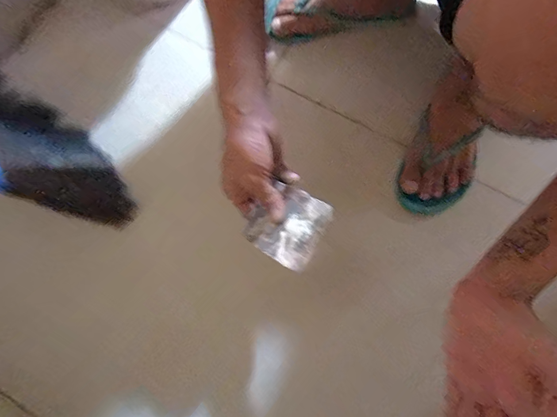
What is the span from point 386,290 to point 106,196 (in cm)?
47.6

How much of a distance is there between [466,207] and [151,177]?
1.719 ft

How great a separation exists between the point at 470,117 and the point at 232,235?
0.46m

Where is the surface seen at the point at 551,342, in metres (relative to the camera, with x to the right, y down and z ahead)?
(0.354, 0.174, 0.382)

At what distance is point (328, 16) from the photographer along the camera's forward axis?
51.5 cm

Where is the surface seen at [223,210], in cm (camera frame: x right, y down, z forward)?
(-10.4, 0.3, 63.8)

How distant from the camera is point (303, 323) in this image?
565 mm

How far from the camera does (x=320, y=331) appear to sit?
544 millimetres

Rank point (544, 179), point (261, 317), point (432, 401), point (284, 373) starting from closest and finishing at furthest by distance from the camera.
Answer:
point (432, 401), point (544, 179), point (284, 373), point (261, 317)

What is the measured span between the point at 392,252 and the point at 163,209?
0.42m

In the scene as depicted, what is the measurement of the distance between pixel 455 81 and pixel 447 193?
162mm

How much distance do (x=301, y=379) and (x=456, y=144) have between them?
1.402 feet

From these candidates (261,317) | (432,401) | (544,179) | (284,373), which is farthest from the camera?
(261,317)

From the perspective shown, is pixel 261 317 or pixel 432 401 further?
pixel 261 317

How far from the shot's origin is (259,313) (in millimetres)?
597

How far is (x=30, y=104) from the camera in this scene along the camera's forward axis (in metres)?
0.59

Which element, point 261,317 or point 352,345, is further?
point 261,317

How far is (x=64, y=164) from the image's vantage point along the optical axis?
50.9 cm

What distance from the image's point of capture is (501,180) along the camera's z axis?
455 millimetres

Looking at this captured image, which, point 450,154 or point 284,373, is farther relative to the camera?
point 284,373

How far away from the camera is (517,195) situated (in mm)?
436

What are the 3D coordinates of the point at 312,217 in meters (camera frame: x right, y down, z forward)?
(0.037, 0.010, 0.335)

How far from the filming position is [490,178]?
1.530 feet
